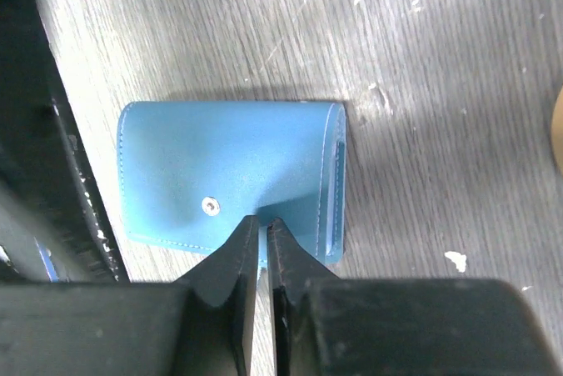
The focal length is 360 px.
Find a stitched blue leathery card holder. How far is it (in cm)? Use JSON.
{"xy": [221, 159], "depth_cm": 15.2}
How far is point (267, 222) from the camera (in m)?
0.15
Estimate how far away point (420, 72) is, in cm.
14.2
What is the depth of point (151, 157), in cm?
16.4
